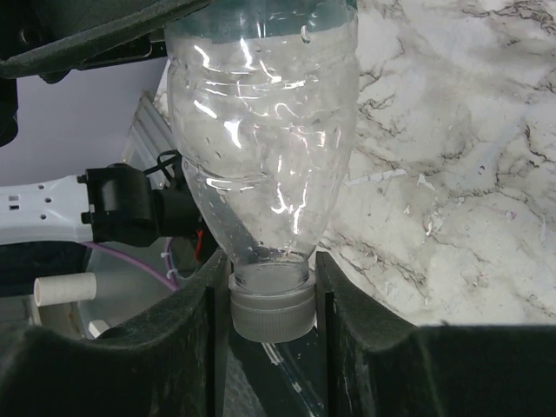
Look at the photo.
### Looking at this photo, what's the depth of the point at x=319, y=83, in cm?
about 12 centimeters

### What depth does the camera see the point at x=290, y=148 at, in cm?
about 12 centimeters

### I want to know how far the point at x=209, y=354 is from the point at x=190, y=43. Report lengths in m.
about 0.09 meters

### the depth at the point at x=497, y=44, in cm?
about 26 centimeters

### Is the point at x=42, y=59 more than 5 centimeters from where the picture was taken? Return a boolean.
true

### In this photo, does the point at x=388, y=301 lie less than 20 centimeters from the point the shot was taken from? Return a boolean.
false

